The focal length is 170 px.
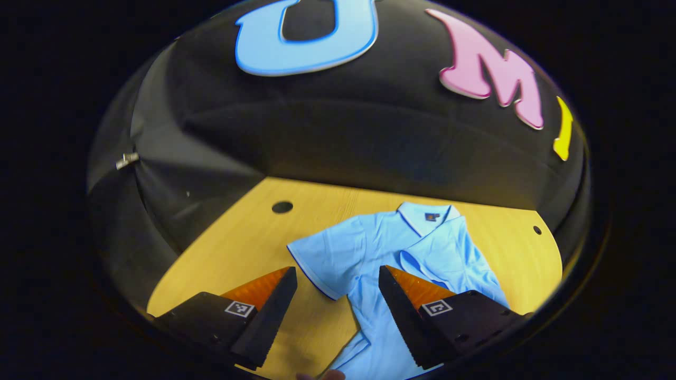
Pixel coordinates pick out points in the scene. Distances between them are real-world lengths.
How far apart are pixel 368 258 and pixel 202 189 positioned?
56.7cm

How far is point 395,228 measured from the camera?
33.9 centimetres

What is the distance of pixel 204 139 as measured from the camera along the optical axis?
37.0cm

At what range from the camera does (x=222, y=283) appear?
19.8cm

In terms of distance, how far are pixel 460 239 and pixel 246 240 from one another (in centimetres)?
44.5

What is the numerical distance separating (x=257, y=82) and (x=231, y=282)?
0.433 m

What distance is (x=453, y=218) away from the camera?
1.076 ft

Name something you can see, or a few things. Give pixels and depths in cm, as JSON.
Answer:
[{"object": "light-blue short-sleeved polo shirt", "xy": [401, 253], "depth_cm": 27.2}, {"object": "spread sleeve", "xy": [317, 258], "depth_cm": 27.2}, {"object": "wooden table", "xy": [232, 248], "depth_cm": 27.3}]

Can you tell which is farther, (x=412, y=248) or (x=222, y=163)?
(x=222, y=163)

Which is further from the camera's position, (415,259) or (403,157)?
(403,157)

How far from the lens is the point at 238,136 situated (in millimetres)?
369

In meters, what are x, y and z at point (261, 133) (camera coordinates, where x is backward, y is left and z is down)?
(-0.358, 0.183, -0.163)

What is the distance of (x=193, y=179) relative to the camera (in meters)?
0.413

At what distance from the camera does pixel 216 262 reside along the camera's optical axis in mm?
236

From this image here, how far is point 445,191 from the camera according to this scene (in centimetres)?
39.1

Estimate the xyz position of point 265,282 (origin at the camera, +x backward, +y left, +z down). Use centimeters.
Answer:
(-10.7, 5.6, 8.0)

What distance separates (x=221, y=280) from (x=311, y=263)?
0.171m

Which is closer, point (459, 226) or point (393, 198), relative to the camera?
point (459, 226)
